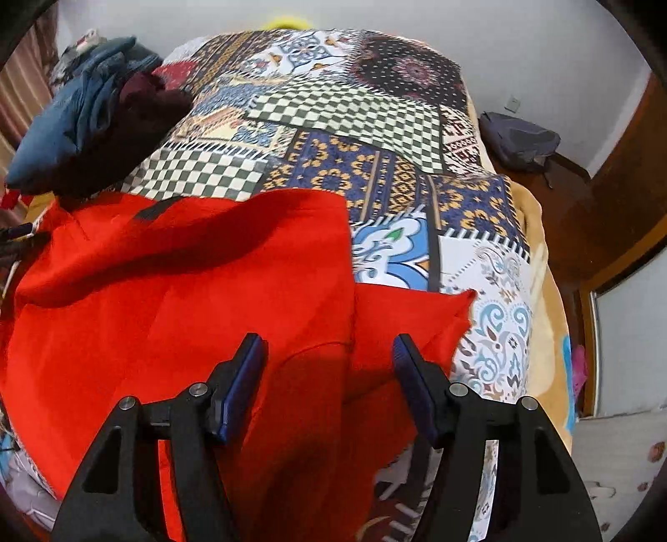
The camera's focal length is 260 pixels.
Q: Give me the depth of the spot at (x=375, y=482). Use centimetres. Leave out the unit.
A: 9
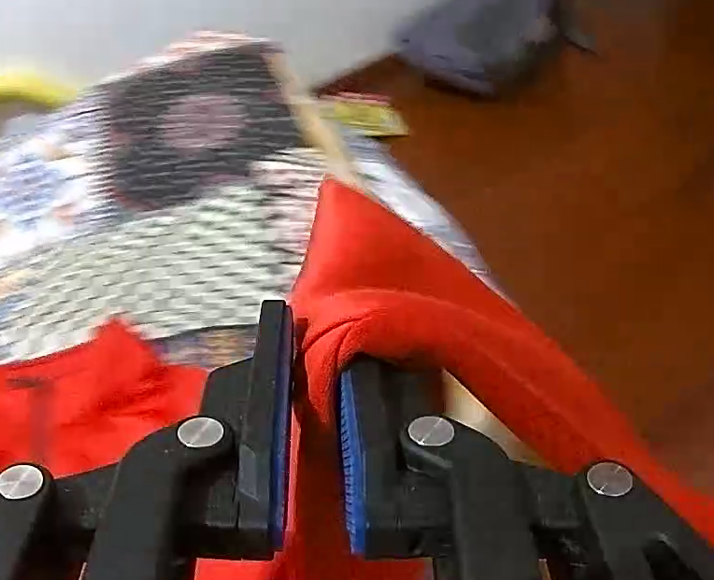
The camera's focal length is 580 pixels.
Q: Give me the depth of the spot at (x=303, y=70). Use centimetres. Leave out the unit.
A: 156
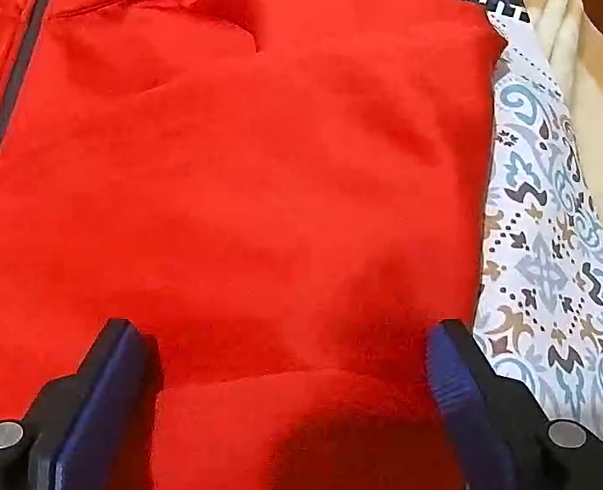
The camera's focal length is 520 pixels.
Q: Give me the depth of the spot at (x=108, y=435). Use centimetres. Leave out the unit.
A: 9
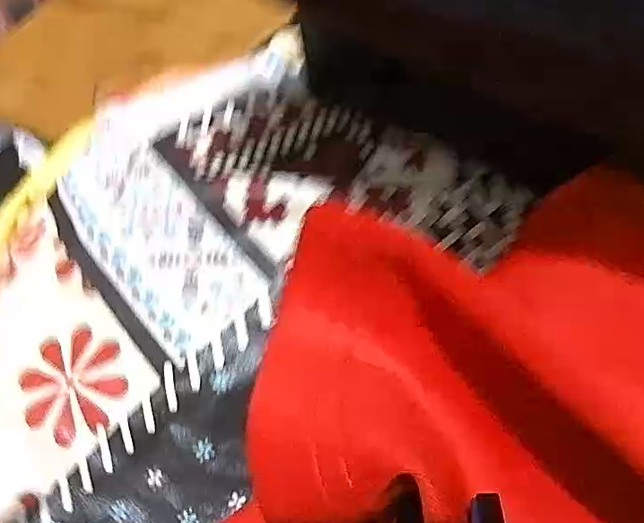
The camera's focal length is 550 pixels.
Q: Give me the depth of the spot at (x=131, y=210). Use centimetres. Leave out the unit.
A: 20
